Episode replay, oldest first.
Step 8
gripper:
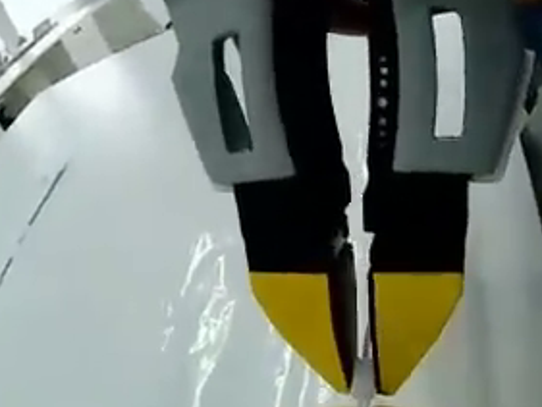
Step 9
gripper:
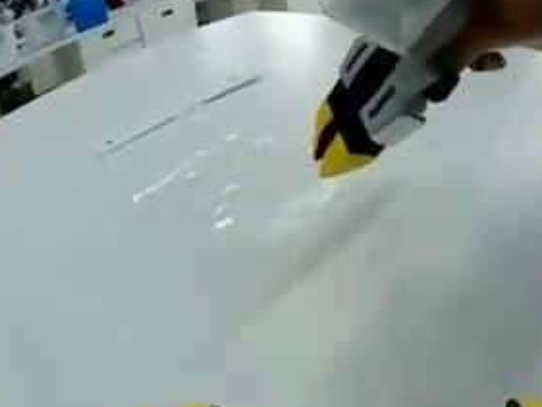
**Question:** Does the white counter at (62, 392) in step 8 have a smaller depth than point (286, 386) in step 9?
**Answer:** No

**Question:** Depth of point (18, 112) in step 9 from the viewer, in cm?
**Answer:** 91.7 cm

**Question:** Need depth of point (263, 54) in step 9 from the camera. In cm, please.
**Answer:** 80.3 cm

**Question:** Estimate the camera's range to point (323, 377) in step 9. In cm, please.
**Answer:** 22.2 cm

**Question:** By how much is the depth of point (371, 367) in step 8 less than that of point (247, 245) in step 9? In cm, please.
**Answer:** 21.5 cm

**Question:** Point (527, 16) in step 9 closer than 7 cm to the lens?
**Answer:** No

